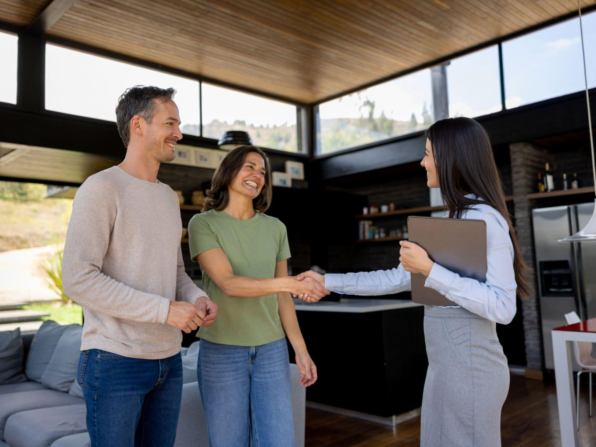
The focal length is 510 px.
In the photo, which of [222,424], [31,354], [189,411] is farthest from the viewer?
[31,354]

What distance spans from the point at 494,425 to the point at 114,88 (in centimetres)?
547

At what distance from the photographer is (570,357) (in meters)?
3.29

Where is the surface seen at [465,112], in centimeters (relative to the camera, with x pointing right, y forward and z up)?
(195, 593, 129)

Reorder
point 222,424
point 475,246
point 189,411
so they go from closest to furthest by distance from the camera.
point 475,246
point 222,424
point 189,411

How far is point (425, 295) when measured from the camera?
1.36 meters

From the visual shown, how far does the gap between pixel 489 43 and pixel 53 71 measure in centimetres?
473

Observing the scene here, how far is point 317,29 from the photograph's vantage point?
5141mm

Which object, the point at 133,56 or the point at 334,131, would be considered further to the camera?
the point at 334,131

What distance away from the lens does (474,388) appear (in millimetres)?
1291

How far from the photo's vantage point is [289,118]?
745 cm

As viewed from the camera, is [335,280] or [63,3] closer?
[335,280]

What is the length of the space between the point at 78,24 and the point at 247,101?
8.17 ft

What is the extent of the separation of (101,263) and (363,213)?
6614 mm

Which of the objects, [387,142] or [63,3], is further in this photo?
[387,142]

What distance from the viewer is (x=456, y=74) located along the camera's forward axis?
19.7 ft

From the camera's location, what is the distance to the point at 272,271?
184cm

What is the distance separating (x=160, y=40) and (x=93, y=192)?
4.48 m

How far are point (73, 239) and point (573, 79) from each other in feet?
17.3

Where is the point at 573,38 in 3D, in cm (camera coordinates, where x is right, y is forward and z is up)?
(277, 515, 186)

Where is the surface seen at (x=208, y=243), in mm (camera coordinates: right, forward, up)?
(-304, 1706, -66)

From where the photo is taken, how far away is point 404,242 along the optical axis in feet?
4.42

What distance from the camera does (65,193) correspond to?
7095 millimetres
